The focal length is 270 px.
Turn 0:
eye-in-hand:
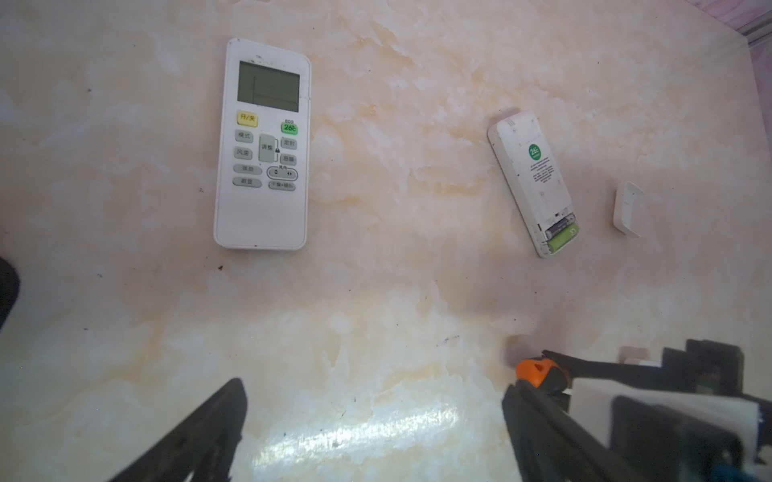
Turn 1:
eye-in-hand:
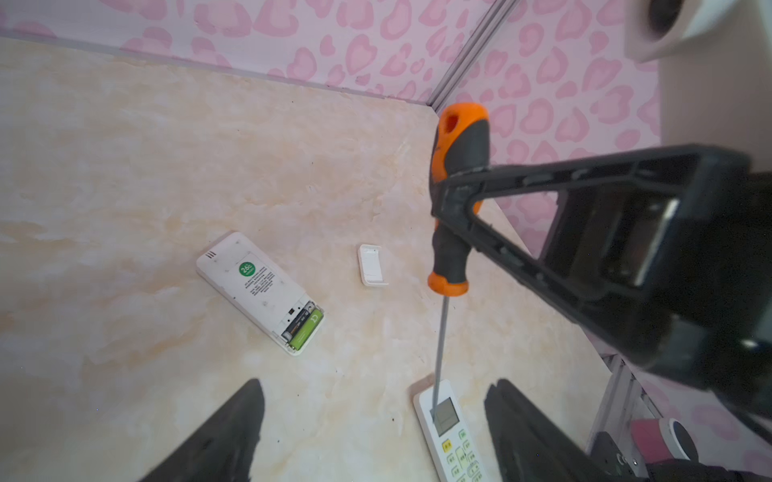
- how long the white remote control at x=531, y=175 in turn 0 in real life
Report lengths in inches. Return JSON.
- {"answer_in": 5.0}
